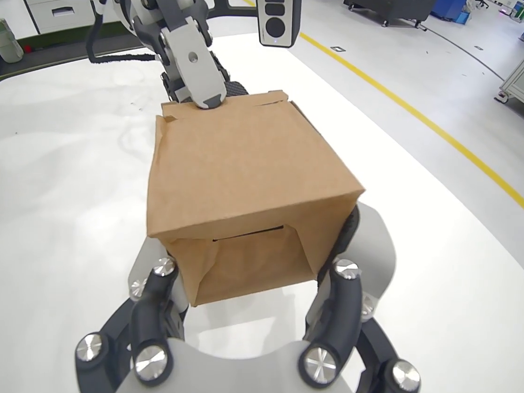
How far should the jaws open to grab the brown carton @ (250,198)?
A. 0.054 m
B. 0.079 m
B. 0.079 m
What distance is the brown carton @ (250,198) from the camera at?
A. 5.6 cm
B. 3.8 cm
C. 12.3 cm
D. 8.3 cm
D. 8.3 cm
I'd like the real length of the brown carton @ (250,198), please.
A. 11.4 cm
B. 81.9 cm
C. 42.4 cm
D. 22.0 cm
A. 11.4 cm
